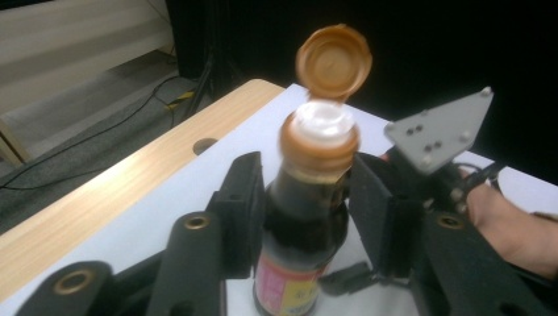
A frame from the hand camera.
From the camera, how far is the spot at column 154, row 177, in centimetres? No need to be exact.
~44 centimetres
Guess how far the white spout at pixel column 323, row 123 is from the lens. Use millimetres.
~137 millimetres
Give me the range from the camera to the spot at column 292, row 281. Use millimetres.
~203 millimetres
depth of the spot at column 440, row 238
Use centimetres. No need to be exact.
~6 centimetres
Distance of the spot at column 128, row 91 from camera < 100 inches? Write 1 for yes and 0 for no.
1
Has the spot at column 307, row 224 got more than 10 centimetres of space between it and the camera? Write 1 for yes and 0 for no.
1
